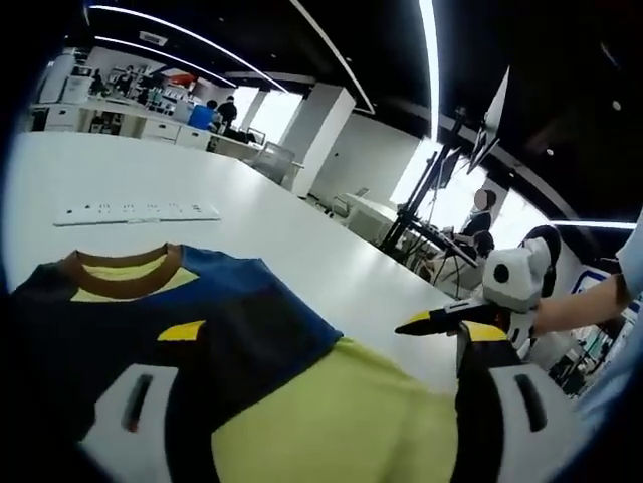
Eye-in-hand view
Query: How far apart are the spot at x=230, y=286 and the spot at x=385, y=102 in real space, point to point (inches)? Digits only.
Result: 180.4
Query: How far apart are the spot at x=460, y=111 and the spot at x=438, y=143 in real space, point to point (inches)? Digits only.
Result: 158.9
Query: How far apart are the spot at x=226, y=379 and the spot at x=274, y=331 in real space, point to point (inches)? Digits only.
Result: 2.6
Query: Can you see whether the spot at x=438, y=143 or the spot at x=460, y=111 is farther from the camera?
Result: spot at x=438, y=143
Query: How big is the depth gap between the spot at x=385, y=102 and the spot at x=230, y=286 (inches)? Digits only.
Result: 134.9
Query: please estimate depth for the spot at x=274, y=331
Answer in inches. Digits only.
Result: 6.5
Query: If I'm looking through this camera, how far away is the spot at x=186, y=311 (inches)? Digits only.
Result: 5.3
